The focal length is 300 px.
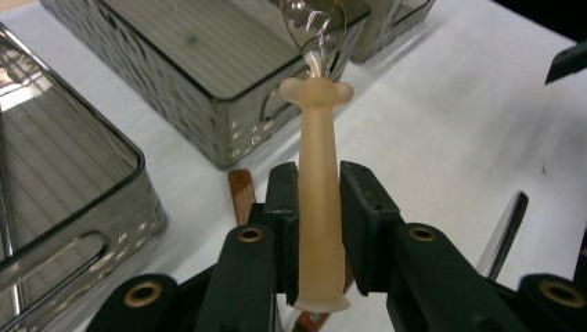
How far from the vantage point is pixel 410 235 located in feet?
0.23

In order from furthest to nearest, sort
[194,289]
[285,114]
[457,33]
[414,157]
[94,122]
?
[457,33] → [414,157] → [285,114] → [94,122] → [194,289]

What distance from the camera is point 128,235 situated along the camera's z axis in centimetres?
16.0

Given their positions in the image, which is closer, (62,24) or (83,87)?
(83,87)

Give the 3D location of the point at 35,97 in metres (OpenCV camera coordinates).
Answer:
(-0.193, -0.051, 0.224)

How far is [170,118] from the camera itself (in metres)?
0.22

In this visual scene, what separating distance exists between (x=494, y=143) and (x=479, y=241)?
4.37 inches

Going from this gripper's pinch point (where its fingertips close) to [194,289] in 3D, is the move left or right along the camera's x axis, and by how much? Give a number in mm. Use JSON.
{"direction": "left", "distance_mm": 32}

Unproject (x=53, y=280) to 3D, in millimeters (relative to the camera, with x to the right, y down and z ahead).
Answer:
(-133, 64, 165)

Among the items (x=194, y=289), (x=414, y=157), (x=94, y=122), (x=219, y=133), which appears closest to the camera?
(x=194, y=289)

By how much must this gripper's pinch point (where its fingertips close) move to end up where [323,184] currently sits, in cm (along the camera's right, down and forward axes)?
(-0.2, -0.1, -2.8)

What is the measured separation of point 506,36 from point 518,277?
32.2cm

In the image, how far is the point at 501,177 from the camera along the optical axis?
0.27 metres

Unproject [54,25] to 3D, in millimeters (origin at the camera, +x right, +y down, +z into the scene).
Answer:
(-213, -126, 267)

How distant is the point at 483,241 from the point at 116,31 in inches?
11.82

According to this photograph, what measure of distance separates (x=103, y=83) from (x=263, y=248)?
9.76 inches

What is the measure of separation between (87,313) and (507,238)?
0.954 ft

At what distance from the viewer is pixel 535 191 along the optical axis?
0.26m

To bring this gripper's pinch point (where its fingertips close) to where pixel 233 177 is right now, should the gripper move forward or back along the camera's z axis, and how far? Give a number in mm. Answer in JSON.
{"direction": "forward", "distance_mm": 98}

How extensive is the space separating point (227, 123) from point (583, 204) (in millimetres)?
317

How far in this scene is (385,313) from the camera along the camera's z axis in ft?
0.62

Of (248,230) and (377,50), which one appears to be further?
(377,50)

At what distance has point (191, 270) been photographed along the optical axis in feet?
0.60

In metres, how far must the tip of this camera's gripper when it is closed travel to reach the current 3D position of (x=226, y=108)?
0.08

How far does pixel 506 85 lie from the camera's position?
1.102 feet

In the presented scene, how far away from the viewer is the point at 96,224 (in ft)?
0.42

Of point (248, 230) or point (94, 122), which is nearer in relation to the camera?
point (248, 230)
